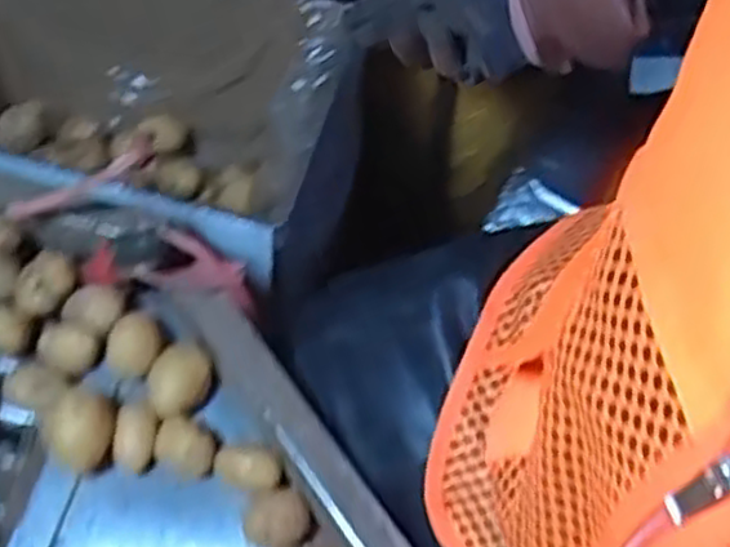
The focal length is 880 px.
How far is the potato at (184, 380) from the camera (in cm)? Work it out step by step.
Opposite edges: (179, 341), (179, 416)
Actual span ≈ 4.8 cm
Span in pixels = 416 - 341 = 75 px
Distance = focal length × actual span / span in pixels = 880 × 4.8 / 75 = 56.3 cm
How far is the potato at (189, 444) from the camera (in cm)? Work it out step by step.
Opposite edges: (153, 448), (217, 448)
Actual span ≈ 4.0 cm
Span in pixels = 217 - 153 = 64 px
Distance = focal length × actual span / span in pixels = 880 × 4.0 / 64 = 55.0 cm
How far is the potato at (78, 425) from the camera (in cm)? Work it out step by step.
Opposite edges: (78, 386), (78, 475)
Actual span ≈ 5.4 cm
Span in pixels = 475 - 386 = 89 px
Distance = focal length × actual span / span in pixels = 880 × 5.4 / 89 = 53.4 cm
